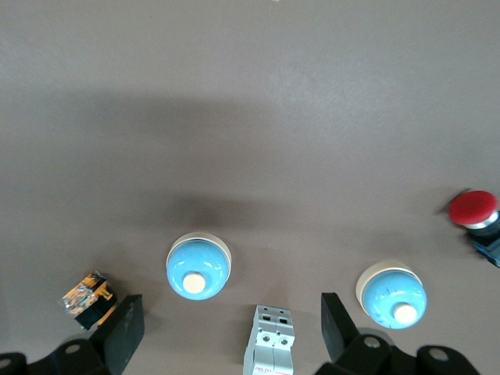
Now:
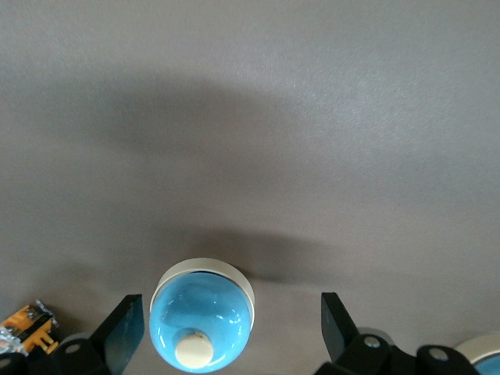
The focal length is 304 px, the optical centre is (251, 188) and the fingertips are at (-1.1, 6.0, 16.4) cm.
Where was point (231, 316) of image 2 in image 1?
[215, 265]
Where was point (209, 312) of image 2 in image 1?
[201, 262]
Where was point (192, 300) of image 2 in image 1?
[190, 256]
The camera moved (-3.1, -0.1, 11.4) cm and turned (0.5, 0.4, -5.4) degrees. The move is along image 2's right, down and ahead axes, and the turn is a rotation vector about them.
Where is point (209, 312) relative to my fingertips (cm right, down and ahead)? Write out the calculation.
Same point in image 1: (201, 262)
Lens distortion: small
Corrected for the turn = (201, 262) rotated by (-0.5, -0.4, 5.4) degrees = (192, 260)
Shift in y = 260 − 312 = -52 px
Pixels from centre = 260 − 188 = 72 px
Depth = (focal length × move down − pixels from centre × move ahead) / shift = (304 × (-0.1) − 72 × 11.4) / (-52) = (-30.4 − 820.8) / (-52) = -851.2 / (-52) = 16.4 cm
Right of the camera = (x − centre x) × depth / focal length = (209 − 251) × 16.4 / 304 = -2.3 cm
Down from the camera = (y − centre y) × depth / focal length = (312 − 188) × 16.4 / 304 = 6.7 cm
From the fingertips = (right, down, depth) − fingertips = (-2.3, 6.7, 16.4) − (-1.1, 6.0, 16.4) = (-1.2, 0.7, 0.0) cm
Would the fingertips close on that exact spot? yes
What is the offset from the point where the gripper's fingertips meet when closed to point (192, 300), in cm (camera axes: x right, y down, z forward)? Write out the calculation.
Same point in image 1: (190, 256)
Lens distortion: small
Corrected for the turn = (190, 256) rotated by (-0.5, -0.4, 5.4) degrees = (181, 253)
Shift in y = 253 − 300 = -47 px
Pixels from centre = 253 − 188 = 65 px
Depth = (focal length × move down − pixels from centre × move ahead) / shift = (304 × (-0.1) − 65 × 11.4) / (-47) = (-30.4 − 741) / (-47) = -771.4 / (-47) = 16.4 cm
Right of the camera = (x − centre x) × depth / focal length = (192 − 251) × 16.4 / 304 = -3.2 cm
Down from the camera = (y − centre y) × depth / focal length = (300 − 188) × 16.4 / 304 = 6.0 cm
From the fingertips = (right, down, depth) − fingertips = (-3.2, 6.0, 16.4) − (-1.1, 6.0, 16.4) = (-2.1, 0.0, 0.0) cm
Would the fingertips close on that exact spot? maybe
